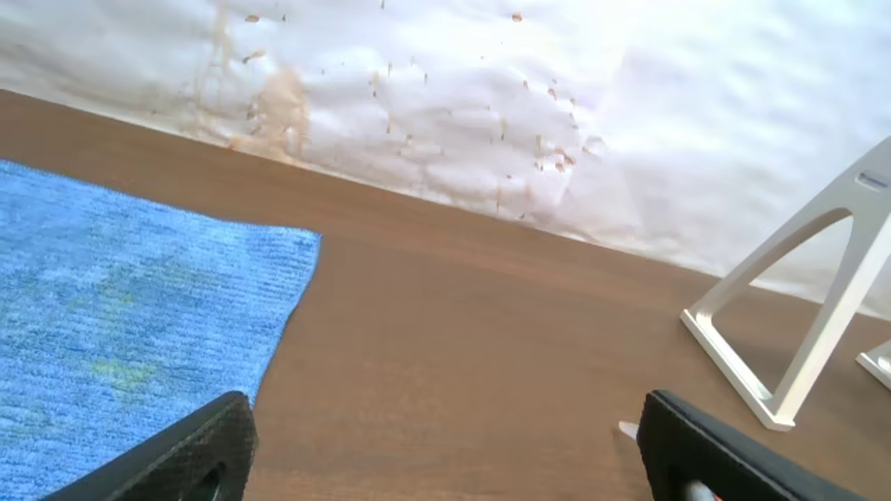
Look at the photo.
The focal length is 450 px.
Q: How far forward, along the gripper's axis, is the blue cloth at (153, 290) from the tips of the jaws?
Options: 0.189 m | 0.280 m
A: 0.189 m
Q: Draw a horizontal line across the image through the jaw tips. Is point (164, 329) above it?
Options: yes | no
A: yes
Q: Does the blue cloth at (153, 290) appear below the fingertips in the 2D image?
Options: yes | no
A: no
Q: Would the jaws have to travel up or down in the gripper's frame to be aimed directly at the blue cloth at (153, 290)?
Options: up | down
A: down
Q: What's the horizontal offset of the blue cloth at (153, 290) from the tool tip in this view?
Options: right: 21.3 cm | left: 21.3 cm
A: left: 21.3 cm
